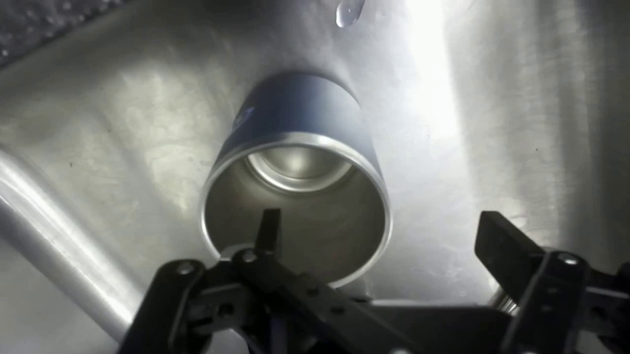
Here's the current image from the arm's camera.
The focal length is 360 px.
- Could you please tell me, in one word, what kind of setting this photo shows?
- Sink
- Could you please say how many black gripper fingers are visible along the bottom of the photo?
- There are two black gripper fingers visible.
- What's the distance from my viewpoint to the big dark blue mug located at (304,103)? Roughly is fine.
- 17 cm
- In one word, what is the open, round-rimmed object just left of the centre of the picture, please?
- Cup
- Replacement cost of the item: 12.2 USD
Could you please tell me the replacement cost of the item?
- 12.2 USD
